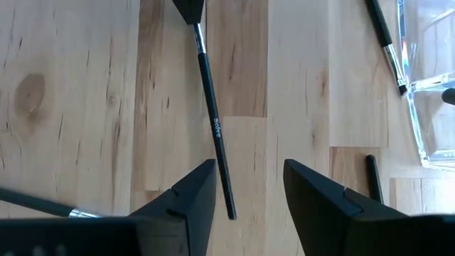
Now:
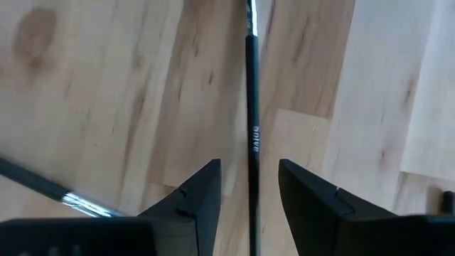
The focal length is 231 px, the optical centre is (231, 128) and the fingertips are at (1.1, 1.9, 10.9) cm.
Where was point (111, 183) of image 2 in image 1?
[104, 197]
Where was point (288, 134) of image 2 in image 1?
[235, 134]
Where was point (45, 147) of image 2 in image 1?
[50, 178]
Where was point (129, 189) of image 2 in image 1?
[119, 198]
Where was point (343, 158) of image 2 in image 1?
[282, 144]
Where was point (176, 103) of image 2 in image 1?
[145, 127]
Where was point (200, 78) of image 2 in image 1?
[160, 104]
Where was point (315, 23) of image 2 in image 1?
[240, 48]
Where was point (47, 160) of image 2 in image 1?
[54, 188]
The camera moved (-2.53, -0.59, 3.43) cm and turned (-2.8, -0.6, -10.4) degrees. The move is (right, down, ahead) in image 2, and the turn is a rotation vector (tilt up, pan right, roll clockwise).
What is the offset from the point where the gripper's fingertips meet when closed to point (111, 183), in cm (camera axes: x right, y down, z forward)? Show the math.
In image 1: (104, 197)
Lens distortion: small
Without the rotation = (104, 197) rotated by (2.8, 0.6, 10.4) degrees = (99, 161)
Disparity in y = 161 − 183 = -22 px
Pixels from centre = 161 − 128 = 33 px
Depth = (focal length × move down − pixels from centre × move ahead) ÷ disparity = (231 × (-0.59) − 33 × 3.43) ÷ (-22) = (-136.29 − 113.19) ÷ (-22) = -249.48 ÷ (-22) = 11.3 cm
Right of the camera = (x − centre x) × depth ÷ focal length = (111 − 231) × 11.3 ÷ 231 = -5.9 cm
Down from the camera = (y − centre y) × depth ÷ focal length = (183 − 128) × 11.3 ÷ 231 = 2.7 cm
From the fingertips = (right, down, depth) − fingertips = (-5.9, 2.7, 11.3) − (1.1, 1.9, 10.9) = (-7.0, 0.8, 0.4) cm
Between the fingers? no
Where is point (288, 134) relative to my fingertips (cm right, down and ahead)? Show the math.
In image 1: (235, 134)
Lens distortion: small
Without the rotation = (235, 134) rotated by (2.8, 0.6, 10.4) degrees = (237, 124)
Disparity in x = 237 − 288 = -51 px
Pixels from centre = 237 − 231 = 6 px
Depth = (focal length × move right − pixels from centre × move ahead) ÷ disparity = (231 × (-2.53) − 6 × 3.43) ÷ (-51) = (-584.43 − 20.58) ÷ (-51) = -605.01 ÷ (-51) = 11.9 cm
Right of the camera = (x − centre x) × depth ÷ focal length = (288 − 231) × 11.9 ÷ 231 = 2.9 cm
Down from the camera = (y − centre y) × depth ÷ focal length = (134 − 128) × 11.9 ÷ 231 = 0.3 cm
From the fingertips = (right, down, depth) − fingertips = (2.9, 0.3, 11.9) − (1.1, 1.9, 10.9) = (1.8, -1.6, 1.0) cm
Between the fingers? maybe
